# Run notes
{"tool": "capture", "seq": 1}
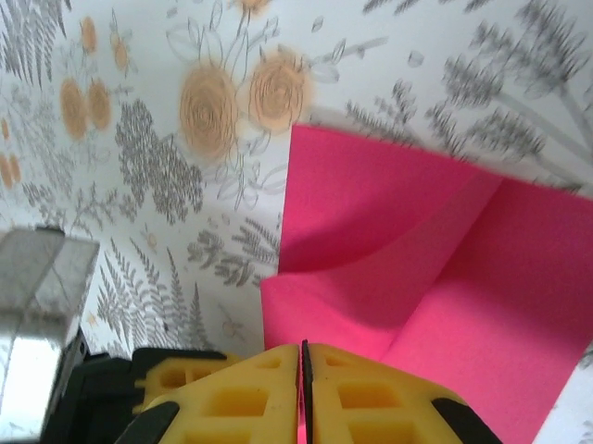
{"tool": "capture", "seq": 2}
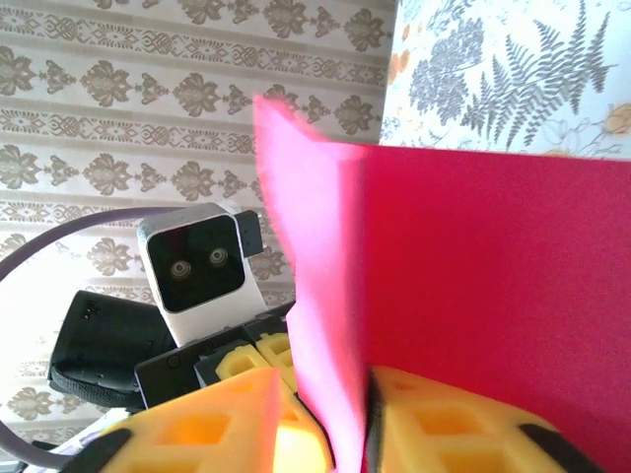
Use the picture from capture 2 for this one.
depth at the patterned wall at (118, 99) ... 23.8 inches
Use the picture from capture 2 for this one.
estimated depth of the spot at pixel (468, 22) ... 15.2 inches
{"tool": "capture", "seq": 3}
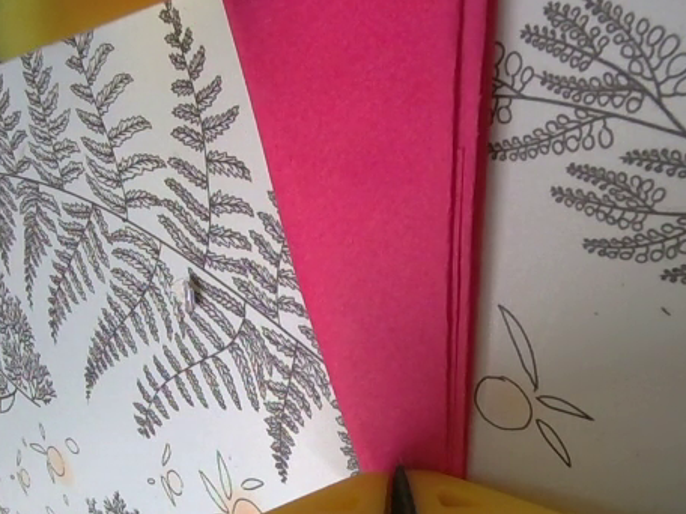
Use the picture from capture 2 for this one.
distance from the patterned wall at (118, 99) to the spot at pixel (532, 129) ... 23.1 inches
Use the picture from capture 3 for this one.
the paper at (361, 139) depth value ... 3.3 inches
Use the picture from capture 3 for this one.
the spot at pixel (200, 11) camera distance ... 4.0 inches
